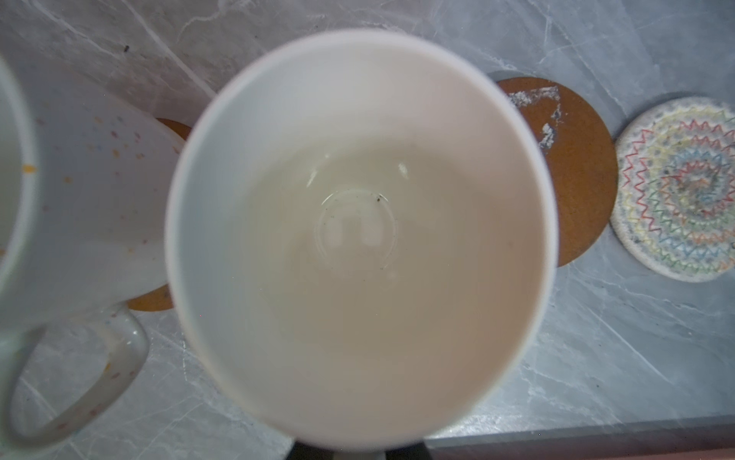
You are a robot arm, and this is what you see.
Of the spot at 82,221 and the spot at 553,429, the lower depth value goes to the spot at 82,221.
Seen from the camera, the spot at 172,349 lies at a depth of 165 millimeters.
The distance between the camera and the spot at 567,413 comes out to 161 millimeters.
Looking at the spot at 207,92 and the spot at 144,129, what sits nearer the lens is the spot at 144,129.
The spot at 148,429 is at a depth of 164 millimeters.
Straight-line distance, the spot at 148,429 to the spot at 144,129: 177 millimeters.
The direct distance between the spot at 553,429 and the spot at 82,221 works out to 250 millimeters.
